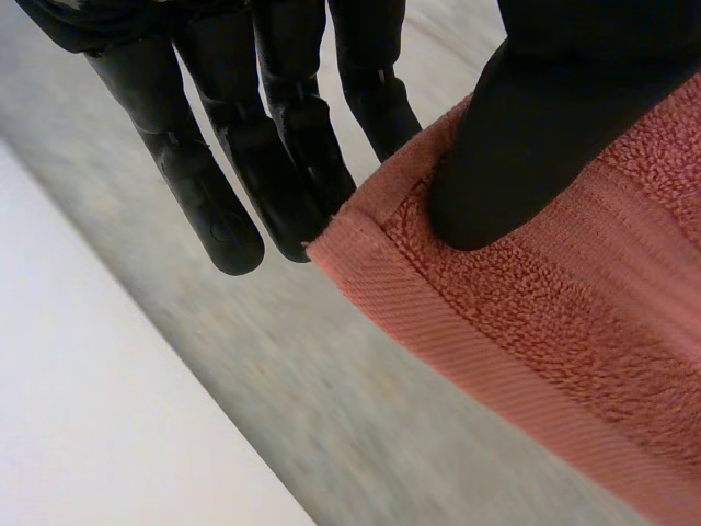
Is the spot at column 58, row 67 or is the spot at column 443, row 404 the farther one from the camera?
spot at column 58, row 67
Is the spot at column 524, row 503 or is the spot at column 140, row 311 the farther one from the camera?
spot at column 140, row 311
Depth of the spot at column 154, row 412 from the viewer (centimeters)? Leave out the unit.
53.1
I need to know if the spot at column 458, row 450 is closer than 81cm to the camera.
yes
Now find how far the spot at column 154, row 412 is from the spot at column 443, row 404. (in centimeters) Leave out the unit.
35.3
The spot at column 116, row 382 is how far from the camera (centimeters)? Leave out the unit.
53.6
Can you estimate how far the spot at column 58, row 67 is from the spot at column 458, row 450 (centimeters)? Leave out the unit.
82.1
